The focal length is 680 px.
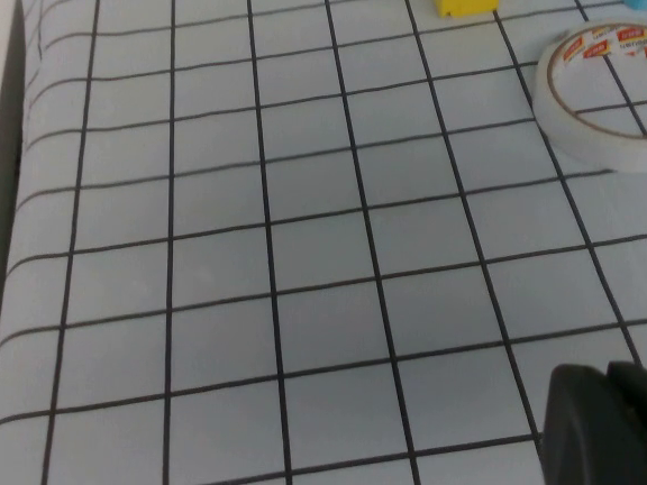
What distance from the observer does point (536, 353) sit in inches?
11.56

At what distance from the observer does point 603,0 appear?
42.4 centimetres

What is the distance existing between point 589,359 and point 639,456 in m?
0.222

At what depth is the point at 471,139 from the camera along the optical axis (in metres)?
0.369

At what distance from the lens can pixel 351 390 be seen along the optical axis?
0.292 meters

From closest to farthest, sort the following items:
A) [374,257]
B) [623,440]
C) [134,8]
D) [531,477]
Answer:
[623,440] → [531,477] → [374,257] → [134,8]

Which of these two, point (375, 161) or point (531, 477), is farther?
point (375, 161)

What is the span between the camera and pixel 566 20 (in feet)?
1.365

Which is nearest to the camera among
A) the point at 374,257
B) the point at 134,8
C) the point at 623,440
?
the point at 623,440

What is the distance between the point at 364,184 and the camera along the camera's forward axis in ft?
1.175

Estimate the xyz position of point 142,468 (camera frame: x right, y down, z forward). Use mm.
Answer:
(-74, 92, 282)

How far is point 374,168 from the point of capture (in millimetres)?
364

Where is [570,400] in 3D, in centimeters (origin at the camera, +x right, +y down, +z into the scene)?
(3.6, 2.3, 10.0)

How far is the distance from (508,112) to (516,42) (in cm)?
6.0

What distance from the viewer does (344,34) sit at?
431 millimetres

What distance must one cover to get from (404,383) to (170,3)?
314 millimetres

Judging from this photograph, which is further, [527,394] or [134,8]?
[134,8]

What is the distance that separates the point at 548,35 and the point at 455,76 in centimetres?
6.6

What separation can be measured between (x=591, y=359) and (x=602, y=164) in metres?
0.109

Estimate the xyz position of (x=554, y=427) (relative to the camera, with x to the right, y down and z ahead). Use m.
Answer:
(0.037, 0.030, 0.110)

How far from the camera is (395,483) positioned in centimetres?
26.8

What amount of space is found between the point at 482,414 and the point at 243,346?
10.8 centimetres

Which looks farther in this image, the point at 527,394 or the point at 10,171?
the point at 10,171
